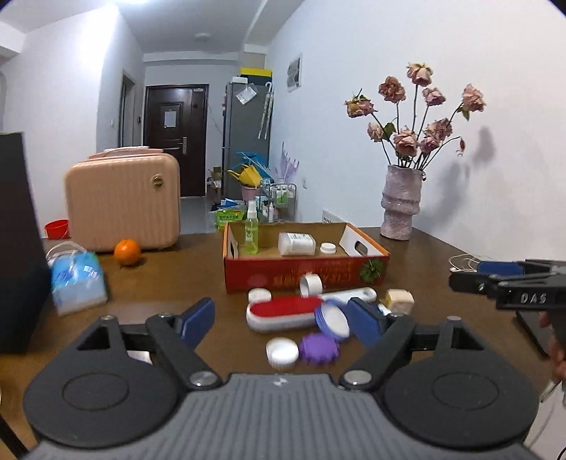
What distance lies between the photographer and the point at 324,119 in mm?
1754

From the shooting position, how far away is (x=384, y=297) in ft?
1.595

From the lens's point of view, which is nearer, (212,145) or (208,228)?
(208,228)

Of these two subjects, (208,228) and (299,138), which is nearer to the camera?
(299,138)

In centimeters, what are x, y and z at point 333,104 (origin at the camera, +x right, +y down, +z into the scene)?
(34.3, -87.9, 160.7)

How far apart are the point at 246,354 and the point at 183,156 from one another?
4732mm

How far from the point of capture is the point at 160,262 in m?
0.565

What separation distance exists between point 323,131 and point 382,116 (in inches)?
26.72

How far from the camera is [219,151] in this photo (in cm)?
459.1

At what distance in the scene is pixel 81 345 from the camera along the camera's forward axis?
0.209ft

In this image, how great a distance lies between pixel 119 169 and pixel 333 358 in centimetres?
57.8

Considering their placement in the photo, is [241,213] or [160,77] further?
[160,77]

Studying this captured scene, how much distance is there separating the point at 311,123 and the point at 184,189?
3355mm

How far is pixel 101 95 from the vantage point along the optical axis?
6.567 ft

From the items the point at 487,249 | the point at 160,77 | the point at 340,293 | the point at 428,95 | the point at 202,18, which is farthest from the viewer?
the point at 160,77

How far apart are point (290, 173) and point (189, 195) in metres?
2.870

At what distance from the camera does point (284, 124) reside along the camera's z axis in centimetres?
258.3

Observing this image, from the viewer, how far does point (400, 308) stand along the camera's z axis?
15.98 inches

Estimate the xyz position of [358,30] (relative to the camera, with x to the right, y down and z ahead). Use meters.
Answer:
(0.458, -1.236, 1.188)

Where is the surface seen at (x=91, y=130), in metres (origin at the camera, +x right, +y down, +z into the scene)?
(-1.943, -1.067, 2.017)

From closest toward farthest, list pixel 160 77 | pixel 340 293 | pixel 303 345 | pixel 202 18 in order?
pixel 303 345 → pixel 340 293 → pixel 202 18 → pixel 160 77

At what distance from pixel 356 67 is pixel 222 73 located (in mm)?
3723

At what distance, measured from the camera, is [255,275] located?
46.8cm
